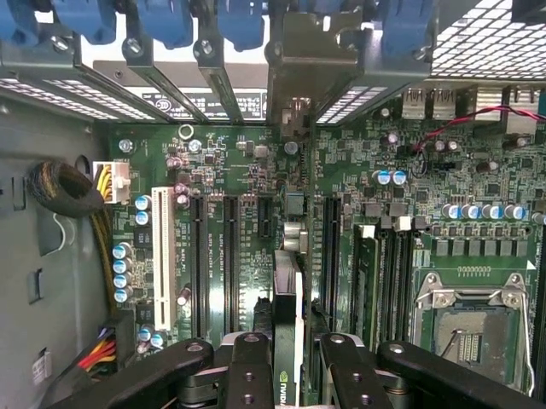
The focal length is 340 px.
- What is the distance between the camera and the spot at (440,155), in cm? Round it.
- 21 cm, roughly.
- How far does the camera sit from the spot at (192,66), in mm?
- 101 mm.
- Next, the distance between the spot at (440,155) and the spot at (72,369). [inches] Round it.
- It's about 9 in.
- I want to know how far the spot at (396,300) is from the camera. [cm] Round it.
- That's 22 cm.
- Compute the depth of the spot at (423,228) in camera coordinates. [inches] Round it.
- Roughly 8 in from the viewpoint.
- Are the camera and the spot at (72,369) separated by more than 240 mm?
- No
